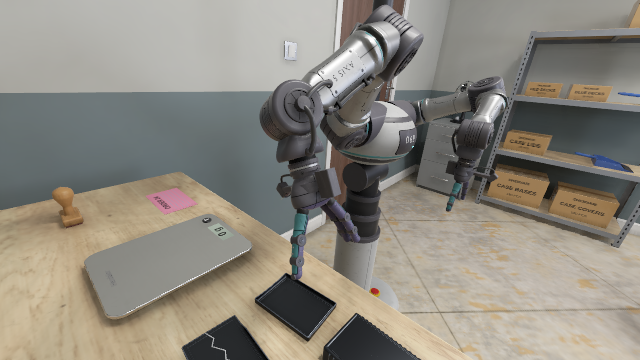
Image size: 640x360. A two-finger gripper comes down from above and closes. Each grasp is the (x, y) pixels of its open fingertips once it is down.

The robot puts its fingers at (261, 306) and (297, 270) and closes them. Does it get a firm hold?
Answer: No

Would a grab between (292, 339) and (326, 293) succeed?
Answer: Yes

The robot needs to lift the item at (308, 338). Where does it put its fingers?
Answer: [[272, 325], [312, 285]]

